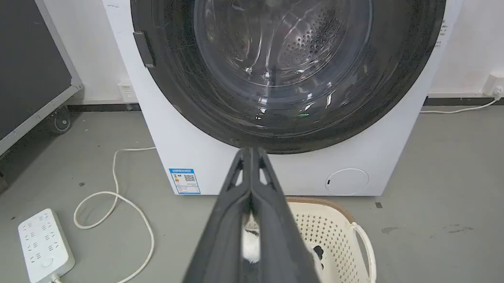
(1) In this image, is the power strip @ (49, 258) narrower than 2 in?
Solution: Nope
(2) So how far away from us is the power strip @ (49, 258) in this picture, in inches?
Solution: Close to 22.5 in.
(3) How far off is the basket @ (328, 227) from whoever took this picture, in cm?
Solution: About 52.5 cm from the camera.
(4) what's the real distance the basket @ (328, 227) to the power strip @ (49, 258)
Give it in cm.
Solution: About 69.6 cm, straight-line.
